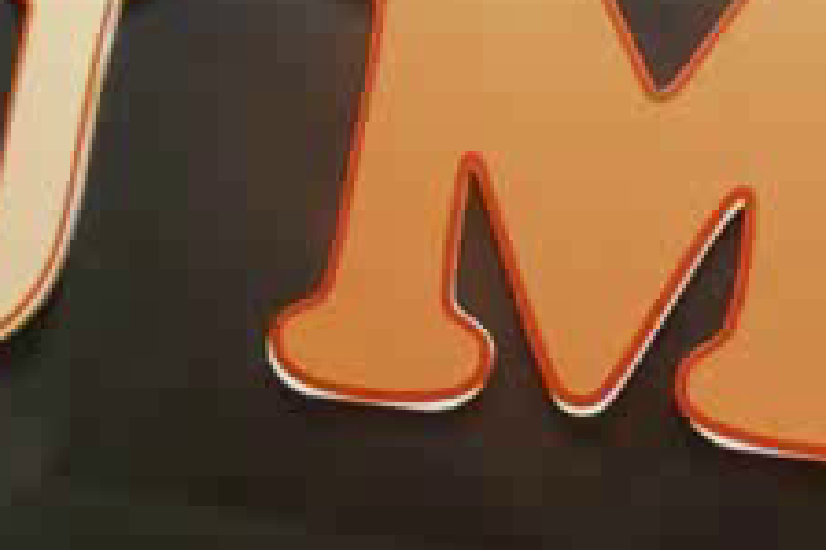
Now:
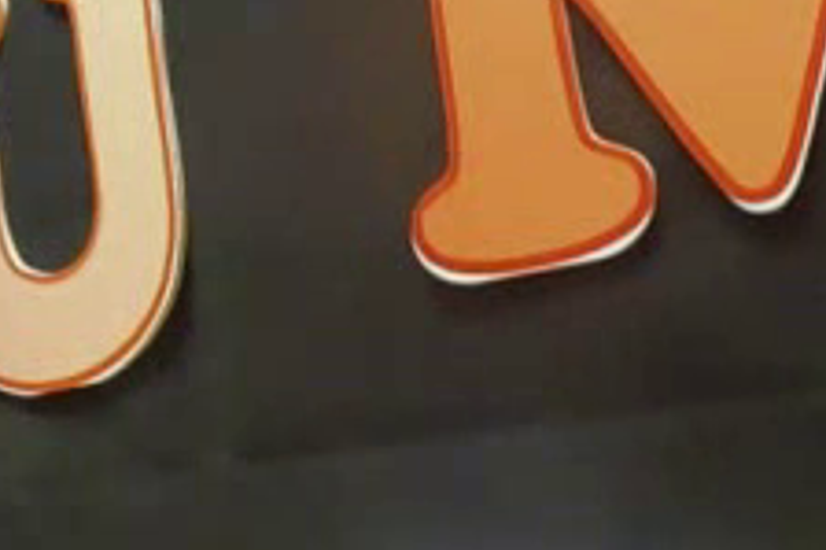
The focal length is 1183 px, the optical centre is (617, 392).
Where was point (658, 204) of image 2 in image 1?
[489, 380]
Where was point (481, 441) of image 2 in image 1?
[260, 528]
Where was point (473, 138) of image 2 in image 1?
[351, 269]
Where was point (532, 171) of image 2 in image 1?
[392, 317]
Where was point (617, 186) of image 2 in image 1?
[459, 354]
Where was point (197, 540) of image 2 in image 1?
out of view
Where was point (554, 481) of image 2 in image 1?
out of view
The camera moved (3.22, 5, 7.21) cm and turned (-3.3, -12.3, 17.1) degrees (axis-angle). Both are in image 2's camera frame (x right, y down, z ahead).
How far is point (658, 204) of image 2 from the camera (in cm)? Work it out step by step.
In image 1: (489, 380)
Lens distortion: too large to triangulate
Depth ≈ 48.6 cm
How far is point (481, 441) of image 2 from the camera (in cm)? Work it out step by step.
In image 1: (260, 528)
Lens distortion: too large to triangulate
Depth ≈ 52.9 cm
